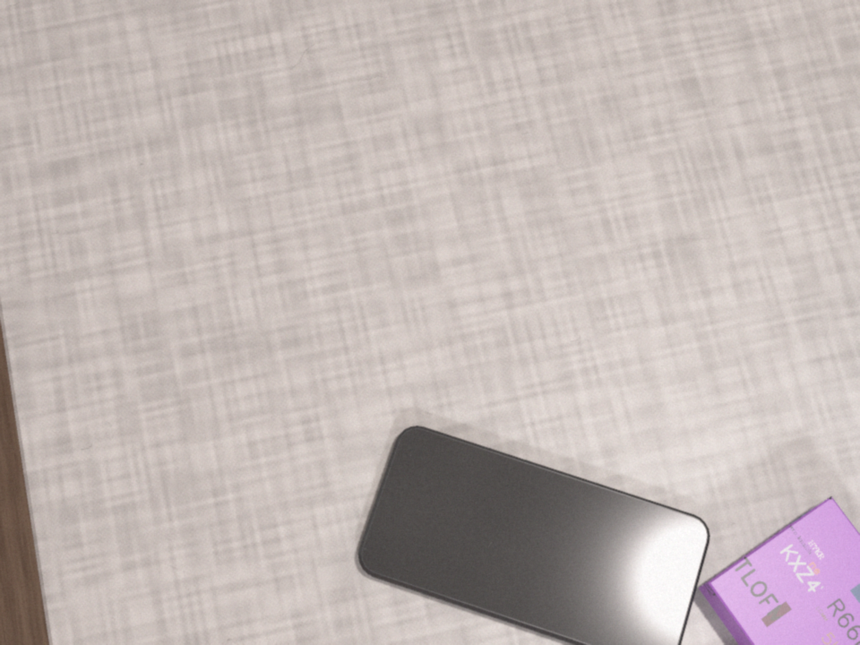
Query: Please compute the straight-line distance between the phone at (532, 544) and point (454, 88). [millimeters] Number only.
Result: 231
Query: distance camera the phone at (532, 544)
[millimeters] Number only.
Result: 644
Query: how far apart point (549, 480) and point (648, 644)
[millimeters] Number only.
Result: 84
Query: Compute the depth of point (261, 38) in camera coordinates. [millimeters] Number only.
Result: 722
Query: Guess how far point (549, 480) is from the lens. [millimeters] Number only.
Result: 652
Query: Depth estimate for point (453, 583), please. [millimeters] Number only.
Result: 639
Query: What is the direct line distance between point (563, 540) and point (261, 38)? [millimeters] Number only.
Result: 293
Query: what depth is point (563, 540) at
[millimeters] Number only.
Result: 644
